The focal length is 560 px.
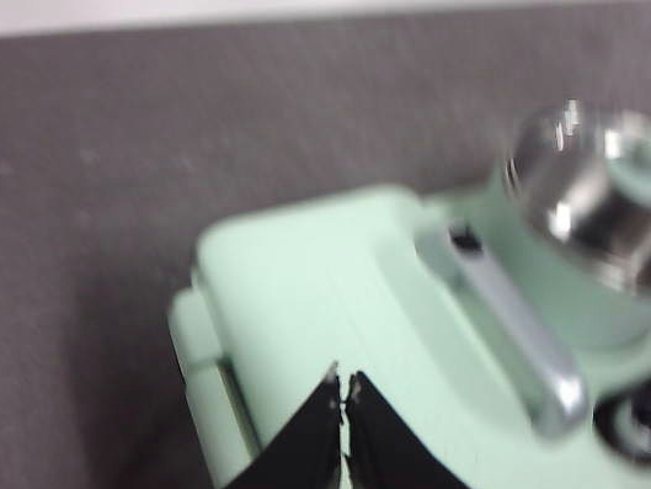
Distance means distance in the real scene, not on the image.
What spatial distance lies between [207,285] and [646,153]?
26.7cm

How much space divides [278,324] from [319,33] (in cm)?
45.9

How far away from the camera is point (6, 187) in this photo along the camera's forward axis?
459 mm

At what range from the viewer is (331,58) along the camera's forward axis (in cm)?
64.0

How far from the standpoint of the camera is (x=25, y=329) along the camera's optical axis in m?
0.388

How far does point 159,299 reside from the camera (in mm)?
415

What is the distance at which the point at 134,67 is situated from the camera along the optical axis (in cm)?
57.8

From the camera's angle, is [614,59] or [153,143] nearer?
[153,143]

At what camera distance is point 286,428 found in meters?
0.094

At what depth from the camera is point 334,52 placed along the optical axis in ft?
2.128

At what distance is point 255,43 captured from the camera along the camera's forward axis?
0.637 m

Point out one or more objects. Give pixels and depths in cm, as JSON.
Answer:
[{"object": "flat griddle cover", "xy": [313, 295], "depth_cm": 33.3}]

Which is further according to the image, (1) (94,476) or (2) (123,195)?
(2) (123,195)

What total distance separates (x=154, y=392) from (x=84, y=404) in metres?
0.042

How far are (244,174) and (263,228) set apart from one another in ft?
0.522

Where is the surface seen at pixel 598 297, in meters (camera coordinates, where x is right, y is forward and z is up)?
(0.159, 0.321, -0.031)

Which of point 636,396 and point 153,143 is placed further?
point 153,143

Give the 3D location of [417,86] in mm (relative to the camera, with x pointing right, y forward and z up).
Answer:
(104, 628, 177)
